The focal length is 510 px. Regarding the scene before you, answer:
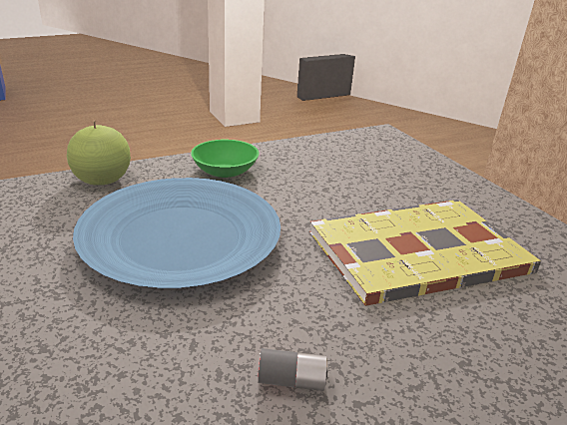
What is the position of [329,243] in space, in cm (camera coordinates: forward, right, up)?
(53.9, 4.8, -3.3)

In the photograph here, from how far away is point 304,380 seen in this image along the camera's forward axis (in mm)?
376

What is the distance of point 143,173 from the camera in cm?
69.1

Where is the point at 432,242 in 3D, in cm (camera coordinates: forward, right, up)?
(55.3, 15.5, -3.2)

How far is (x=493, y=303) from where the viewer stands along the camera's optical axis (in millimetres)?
495

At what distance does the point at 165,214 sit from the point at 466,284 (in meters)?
0.332

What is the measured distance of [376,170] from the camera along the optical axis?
2.416 feet

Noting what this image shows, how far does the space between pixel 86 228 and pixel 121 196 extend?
3.06 inches

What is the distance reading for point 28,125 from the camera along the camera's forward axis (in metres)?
2.541

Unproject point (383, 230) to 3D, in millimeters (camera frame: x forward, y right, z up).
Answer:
(568, 108, -20)

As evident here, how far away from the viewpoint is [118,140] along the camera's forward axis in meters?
0.628

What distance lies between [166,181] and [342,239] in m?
0.236

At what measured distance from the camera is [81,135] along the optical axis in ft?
2.020

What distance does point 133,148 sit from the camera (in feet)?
7.712

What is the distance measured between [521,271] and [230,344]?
1.003 ft

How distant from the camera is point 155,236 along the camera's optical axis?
0.549 m

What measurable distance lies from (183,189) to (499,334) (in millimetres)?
378
